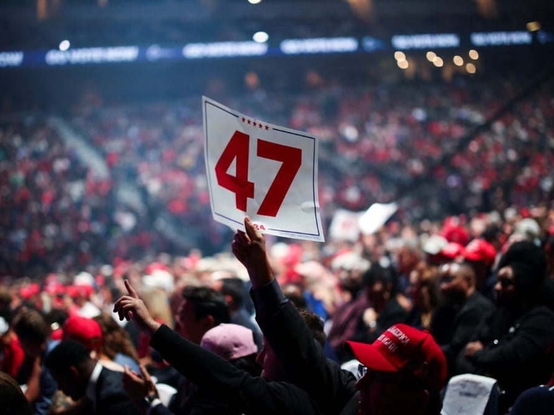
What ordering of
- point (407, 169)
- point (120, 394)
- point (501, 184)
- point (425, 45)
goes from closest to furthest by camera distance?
1. point (120, 394)
2. point (501, 184)
3. point (407, 169)
4. point (425, 45)

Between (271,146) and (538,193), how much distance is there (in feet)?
36.8

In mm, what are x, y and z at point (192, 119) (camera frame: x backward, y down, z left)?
(-25901, -3545, 3394)

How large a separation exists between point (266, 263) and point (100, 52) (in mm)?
24481

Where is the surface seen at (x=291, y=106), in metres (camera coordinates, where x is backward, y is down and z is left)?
(-27.58, -4.31, -0.60)

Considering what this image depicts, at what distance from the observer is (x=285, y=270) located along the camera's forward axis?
8461 mm

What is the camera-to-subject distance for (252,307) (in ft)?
19.4

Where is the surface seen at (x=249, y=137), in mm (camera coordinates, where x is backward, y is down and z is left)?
(-2322, -253, 98)

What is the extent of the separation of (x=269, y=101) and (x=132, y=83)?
247 inches

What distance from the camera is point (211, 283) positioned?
556 cm

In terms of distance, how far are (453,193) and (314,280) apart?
916 cm

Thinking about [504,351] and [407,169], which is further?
[407,169]

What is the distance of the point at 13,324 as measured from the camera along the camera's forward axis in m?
4.70

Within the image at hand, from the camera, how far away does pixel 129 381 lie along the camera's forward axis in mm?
2718

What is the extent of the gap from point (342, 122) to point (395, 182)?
5769 mm

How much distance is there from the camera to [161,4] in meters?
27.9

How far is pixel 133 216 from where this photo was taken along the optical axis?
20165mm

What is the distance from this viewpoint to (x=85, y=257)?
18242 millimetres

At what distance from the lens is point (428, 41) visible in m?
26.9

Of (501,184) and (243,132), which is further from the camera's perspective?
(501,184)

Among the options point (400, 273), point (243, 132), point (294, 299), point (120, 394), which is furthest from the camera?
point (400, 273)

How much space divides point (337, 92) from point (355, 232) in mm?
17667

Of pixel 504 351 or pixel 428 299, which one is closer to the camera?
pixel 504 351
